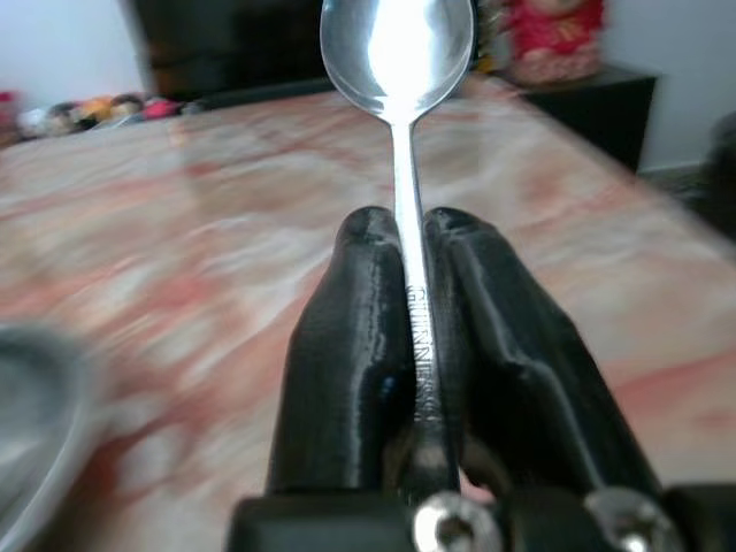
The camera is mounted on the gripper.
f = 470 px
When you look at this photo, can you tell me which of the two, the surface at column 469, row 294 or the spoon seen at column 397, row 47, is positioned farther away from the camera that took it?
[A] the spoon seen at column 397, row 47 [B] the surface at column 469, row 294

A

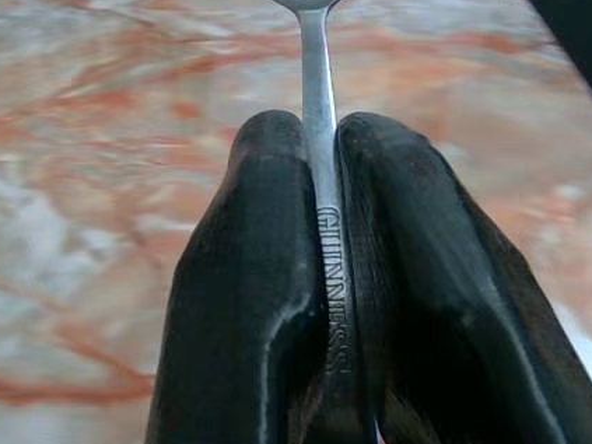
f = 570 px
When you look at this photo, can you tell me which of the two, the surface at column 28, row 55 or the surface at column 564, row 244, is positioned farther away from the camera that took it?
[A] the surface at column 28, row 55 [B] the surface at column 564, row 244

A

